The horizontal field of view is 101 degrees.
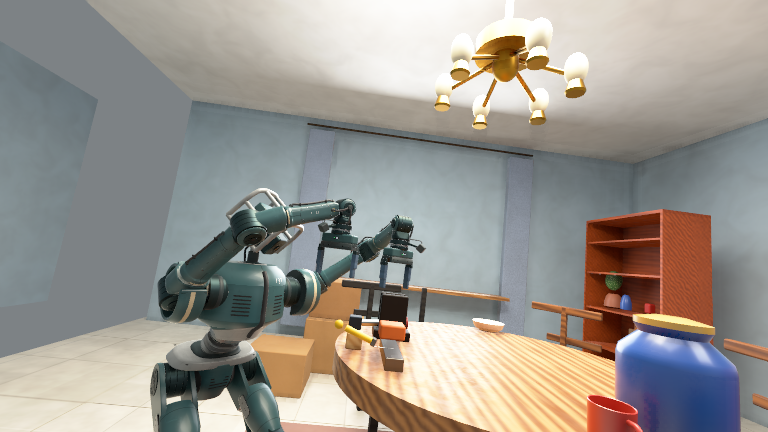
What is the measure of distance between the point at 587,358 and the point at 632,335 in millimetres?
825

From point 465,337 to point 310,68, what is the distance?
9.893 ft

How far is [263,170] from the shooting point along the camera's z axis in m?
4.439

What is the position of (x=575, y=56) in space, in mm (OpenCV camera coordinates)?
(780, -649, 1302)

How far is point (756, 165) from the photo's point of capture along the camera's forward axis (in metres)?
3.312

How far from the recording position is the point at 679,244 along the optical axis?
2918 mm

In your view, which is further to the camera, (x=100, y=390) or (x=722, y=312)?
(x=722, y=312)

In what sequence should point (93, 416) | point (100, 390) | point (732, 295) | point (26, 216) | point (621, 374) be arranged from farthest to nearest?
point (26, 216), point (732, 295), point (100, 390), point (93, 416), point (621, 374)

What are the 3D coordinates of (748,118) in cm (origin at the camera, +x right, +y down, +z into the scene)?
(377.4, -101.0, 331.3)

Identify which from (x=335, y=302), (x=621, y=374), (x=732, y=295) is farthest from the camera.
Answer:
(x=732, y=295)

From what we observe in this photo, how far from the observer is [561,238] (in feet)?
15.220

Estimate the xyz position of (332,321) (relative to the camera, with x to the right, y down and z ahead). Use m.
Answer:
(-0.491, 1.007, 3.053)

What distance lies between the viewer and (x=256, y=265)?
1101 mm

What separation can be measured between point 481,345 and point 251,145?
409.2cm

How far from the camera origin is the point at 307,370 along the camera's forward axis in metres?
2.665

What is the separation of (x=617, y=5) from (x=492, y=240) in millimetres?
2978

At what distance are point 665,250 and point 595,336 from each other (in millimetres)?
1386

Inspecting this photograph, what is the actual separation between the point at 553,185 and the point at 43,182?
7005 millimetres

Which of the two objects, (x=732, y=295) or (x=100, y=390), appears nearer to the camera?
(x=100, y=390)

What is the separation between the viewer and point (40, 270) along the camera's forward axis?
431.5 cm

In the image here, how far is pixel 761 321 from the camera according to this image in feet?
10.208

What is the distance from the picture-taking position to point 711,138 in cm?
378.9

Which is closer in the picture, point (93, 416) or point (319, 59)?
point (93, 416)
